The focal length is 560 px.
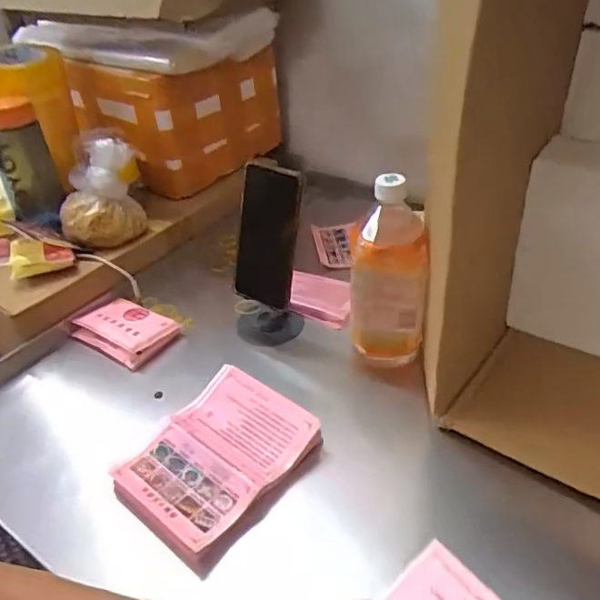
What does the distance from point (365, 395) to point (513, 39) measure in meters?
0.382

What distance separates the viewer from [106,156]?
2.397 ft

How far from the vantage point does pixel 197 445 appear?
1.702 ft

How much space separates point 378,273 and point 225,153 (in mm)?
412

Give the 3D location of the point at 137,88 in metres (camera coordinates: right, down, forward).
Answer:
(-0.225, -0.293, 0.768)

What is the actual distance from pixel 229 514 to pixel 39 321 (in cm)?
37.4

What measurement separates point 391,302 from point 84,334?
37.7 cm

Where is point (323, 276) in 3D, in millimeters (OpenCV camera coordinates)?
(32, -32, 764)

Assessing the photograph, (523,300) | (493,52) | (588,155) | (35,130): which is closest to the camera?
(493,52)

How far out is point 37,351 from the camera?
0.677 meters

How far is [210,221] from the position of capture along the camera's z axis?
2.839 ft

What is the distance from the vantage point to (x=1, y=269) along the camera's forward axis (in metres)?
0.710

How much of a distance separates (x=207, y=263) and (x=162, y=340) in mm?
165

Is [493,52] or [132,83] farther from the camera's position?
[132,83]

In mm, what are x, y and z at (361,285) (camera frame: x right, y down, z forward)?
(62, -14, 561)

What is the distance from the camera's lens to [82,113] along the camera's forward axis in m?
0.867

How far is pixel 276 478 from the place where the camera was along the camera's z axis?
19.30 inches

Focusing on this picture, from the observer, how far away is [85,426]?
654 mm

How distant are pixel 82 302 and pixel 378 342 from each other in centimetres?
37.5

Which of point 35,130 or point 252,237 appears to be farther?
point 35,130

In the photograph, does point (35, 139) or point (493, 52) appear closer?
point (493, 52)

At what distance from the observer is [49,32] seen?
857 millimetres

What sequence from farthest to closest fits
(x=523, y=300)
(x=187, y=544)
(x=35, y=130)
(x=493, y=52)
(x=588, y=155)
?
(x=35, y=130) → (x=523, y=300) → (x=588, y=155) → (x=187, y=544) → (x=493, y=52)
